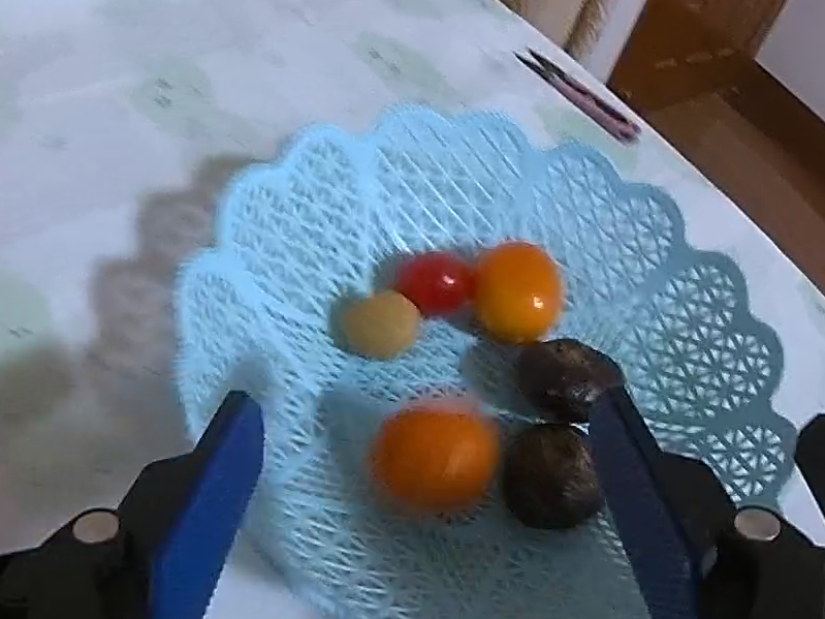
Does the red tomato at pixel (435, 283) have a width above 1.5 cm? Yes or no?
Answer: Yes.
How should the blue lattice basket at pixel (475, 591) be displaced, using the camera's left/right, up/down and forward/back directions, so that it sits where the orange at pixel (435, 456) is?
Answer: 1 cm left / 5 cm up / 0 cm back.
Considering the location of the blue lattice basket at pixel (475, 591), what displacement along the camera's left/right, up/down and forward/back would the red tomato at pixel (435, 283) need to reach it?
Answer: 1 cm right / 9 cm down / 7 cm back.
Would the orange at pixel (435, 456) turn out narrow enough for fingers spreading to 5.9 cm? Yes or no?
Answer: Yes.
